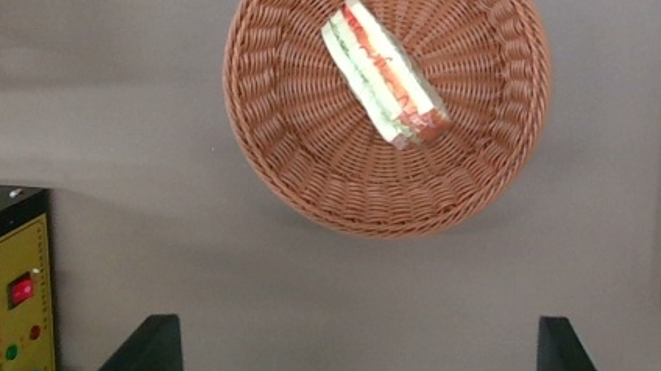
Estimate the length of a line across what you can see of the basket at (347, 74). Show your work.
Real size ~ 29.3 cm
Edges: (223, 74), (549, 74)
Size in pixels = 549 - 223 = 326 px
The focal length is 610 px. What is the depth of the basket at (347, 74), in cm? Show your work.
Distance from the camera = focal length * real size / size in pixels = 610 * 29.3 / 326 = 54.8 cm
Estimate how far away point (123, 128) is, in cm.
61.4
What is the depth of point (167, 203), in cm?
62.8
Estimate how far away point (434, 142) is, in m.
0.60
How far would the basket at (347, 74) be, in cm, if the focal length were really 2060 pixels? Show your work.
Distance from the camera = focal length * real size / size in pixels = 2060 * 29.3 / 326 = 185.1 cm
